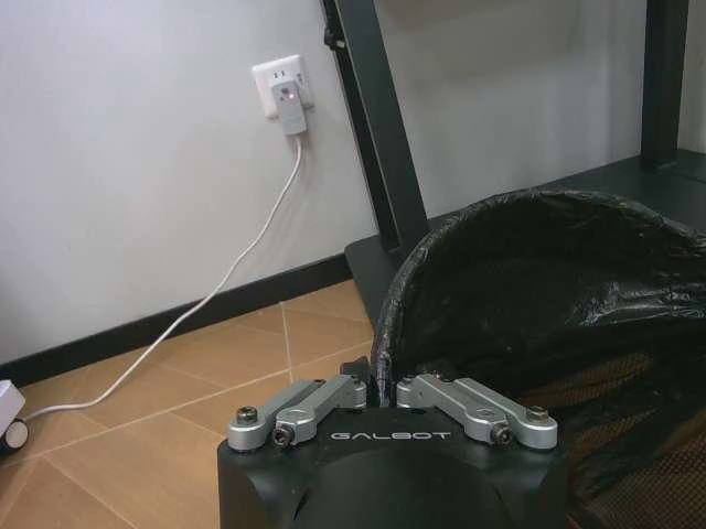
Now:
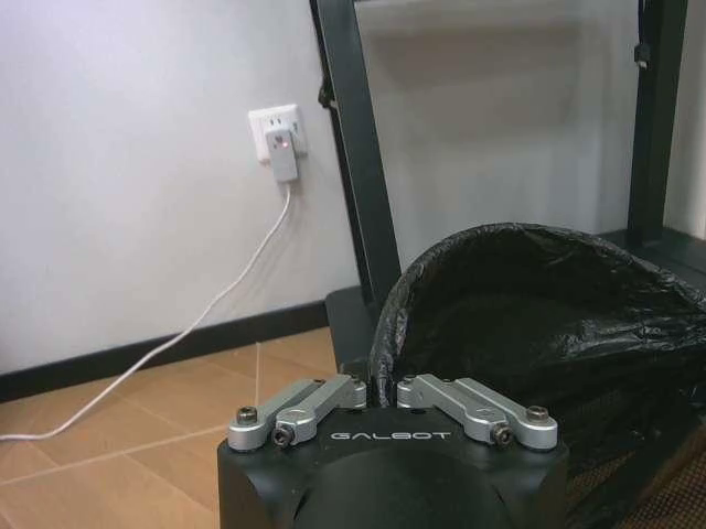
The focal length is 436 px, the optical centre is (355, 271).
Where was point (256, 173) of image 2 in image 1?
[264, 130]
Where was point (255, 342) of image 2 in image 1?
[278, 301]
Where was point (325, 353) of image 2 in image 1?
[352, 303]
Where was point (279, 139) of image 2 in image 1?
[285, 91]
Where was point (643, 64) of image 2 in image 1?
out of view
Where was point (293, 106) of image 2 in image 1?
[297, 57]
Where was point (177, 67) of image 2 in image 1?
[175, 25]
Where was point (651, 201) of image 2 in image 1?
[665, 121]
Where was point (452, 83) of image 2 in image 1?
[455, 18]
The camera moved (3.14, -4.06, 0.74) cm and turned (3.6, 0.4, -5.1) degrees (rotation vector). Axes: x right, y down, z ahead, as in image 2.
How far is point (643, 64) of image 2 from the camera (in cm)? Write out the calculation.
Match in image 1: out of view, so can't triangulate
Estimated depth: about 65.1 cm
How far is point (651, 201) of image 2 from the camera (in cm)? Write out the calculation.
Match in image 1: (665, 121)
Lens distortion: small
Corrected for the turn = (665, 121) rotated by (-3.6, -0.4, 5.1) degrees = (666, 179)
Shift in y = 179 - 201 = -22 px
Pixels from centre = 179 - 271 = -92 px
Depth = (focal length * move down - pixels from centre * move ahead) / shift = (436 * (-4.06) - (-92) * 0.74) / (-22) = (-1770.16 - (-68.08)) / (-22) = -1702.08 / (-22) = 77.4 cm
